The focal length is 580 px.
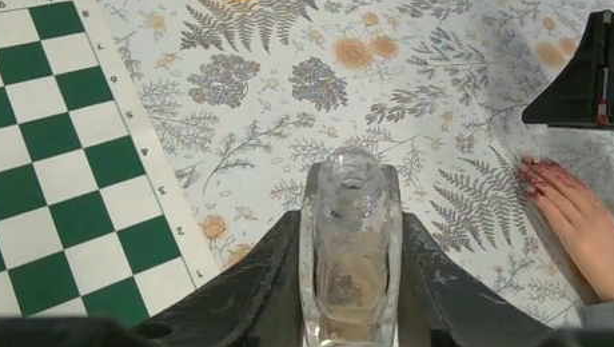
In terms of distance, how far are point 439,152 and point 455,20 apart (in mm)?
188

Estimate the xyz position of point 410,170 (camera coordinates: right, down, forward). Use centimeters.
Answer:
(10.0, -0.3, 54.0)

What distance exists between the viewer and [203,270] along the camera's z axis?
0.45 metres

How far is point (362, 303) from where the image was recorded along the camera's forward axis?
0.12 m

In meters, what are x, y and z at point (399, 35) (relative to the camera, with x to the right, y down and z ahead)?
(0.103, -0.151, 0.617)

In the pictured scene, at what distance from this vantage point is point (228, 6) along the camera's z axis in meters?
0.57

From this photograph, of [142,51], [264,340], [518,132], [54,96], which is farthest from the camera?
[518,132]

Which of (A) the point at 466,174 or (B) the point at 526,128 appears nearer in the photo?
(A) the point at 466,174

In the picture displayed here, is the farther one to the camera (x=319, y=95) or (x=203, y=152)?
(x=319, y=95)

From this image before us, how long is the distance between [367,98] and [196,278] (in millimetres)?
243

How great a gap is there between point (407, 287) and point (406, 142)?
1.514ft

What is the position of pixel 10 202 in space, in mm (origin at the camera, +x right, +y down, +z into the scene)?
(-214, 20, 436)

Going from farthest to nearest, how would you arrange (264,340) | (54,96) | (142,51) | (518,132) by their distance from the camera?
(518,132)
(142,51)
(54,96)
(264,340)

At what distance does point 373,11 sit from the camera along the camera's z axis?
0.62 metres

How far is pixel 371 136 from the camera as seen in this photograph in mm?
547

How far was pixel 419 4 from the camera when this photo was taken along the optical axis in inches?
25.51

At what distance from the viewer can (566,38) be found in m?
0.69

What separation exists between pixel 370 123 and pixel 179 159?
0.602 feet

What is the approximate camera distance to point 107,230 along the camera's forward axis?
44.4cm

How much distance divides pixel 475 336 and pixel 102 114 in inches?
18.12

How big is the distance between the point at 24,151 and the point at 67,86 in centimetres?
6.7

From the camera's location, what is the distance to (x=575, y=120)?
0.50 m

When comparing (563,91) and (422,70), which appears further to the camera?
(422,70)
